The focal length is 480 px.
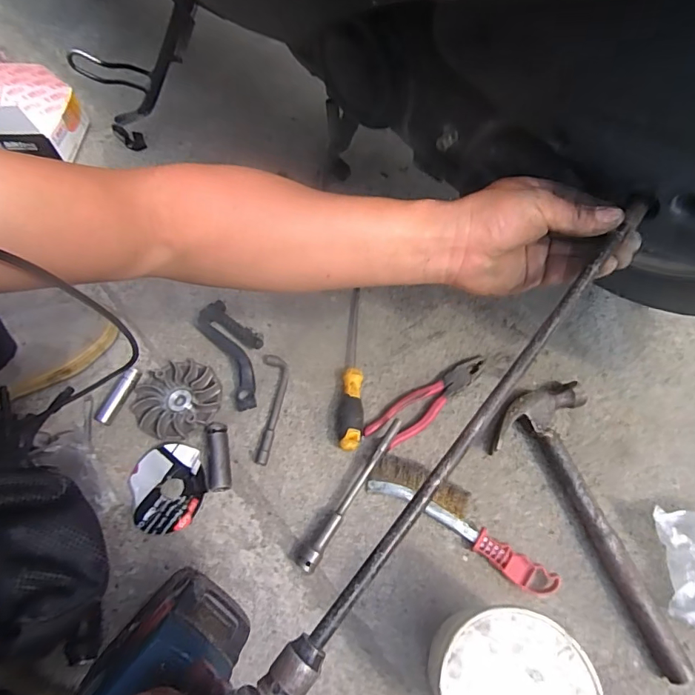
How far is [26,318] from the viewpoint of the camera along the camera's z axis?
592 mm

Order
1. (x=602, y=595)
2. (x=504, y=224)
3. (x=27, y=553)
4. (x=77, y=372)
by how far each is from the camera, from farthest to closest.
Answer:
(x=77, y=372) > (x=602, y=595) > (x=27, y=553) > (x=504, y=224)

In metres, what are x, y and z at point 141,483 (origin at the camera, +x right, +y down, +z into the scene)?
(-0.243, 0.160, 0.562)

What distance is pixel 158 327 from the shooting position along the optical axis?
653mm

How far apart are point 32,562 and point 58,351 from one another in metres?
0.292

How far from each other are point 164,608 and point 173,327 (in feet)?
1.246

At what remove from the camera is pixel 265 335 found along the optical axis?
2.131 ft

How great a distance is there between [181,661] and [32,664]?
0.801 feet

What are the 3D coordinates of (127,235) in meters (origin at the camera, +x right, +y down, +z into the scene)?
(-0.142, -0.072, 0.307)

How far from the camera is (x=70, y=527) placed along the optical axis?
0.416 metres

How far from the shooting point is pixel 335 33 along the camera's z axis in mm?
467

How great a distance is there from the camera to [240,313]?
665mm

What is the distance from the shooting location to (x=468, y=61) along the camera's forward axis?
37.9 cm

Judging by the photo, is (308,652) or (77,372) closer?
(308,652)

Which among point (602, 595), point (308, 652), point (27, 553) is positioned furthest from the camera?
point (602, 595)

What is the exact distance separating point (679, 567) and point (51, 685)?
653 mm

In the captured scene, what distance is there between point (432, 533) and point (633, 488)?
24.8 centimetres

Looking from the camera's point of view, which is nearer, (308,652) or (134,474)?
(308,652)

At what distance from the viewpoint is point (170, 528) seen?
0.533 meters

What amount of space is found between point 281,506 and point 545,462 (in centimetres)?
32.4

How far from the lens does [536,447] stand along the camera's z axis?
0.594m

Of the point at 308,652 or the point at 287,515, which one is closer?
the point at 308,652

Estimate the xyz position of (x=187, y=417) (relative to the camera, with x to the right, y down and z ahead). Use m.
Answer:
(-0.194, 0.085, 0.577)
